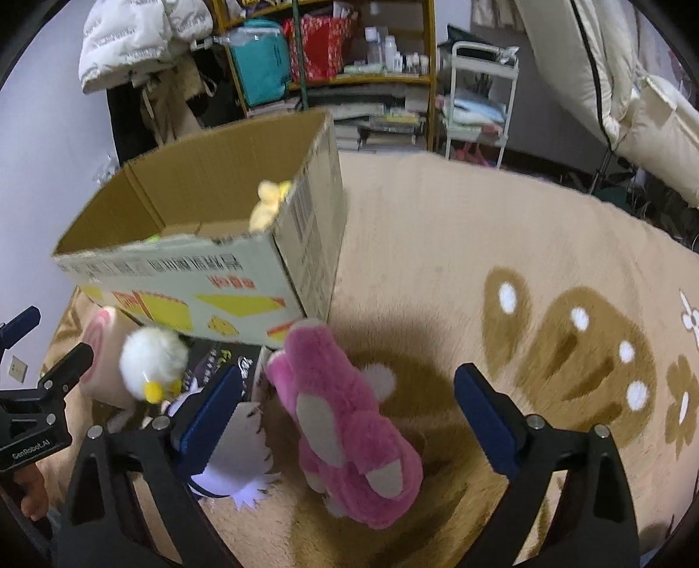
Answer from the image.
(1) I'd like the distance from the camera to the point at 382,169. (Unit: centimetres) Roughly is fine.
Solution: 31 cm.
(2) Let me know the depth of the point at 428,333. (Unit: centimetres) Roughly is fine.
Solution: 19 cm.
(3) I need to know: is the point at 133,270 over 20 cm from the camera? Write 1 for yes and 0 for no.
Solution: 0
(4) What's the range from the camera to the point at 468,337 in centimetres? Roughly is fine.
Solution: 18 cm.
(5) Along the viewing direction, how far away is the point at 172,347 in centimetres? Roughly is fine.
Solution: 16 cm.
